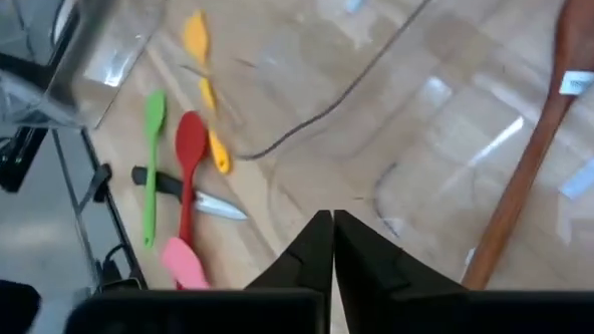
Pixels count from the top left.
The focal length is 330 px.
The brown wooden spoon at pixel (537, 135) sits 191 mm from the camera.
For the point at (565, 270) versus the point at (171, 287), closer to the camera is the point at (565, 270).
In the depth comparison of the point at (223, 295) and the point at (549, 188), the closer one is the point at (223, 295).
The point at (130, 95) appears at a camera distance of 470 mm.
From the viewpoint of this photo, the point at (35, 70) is 529 mm away.
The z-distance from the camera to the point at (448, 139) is 221 mm.
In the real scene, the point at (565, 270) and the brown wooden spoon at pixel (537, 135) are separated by 79 mm, point to point.
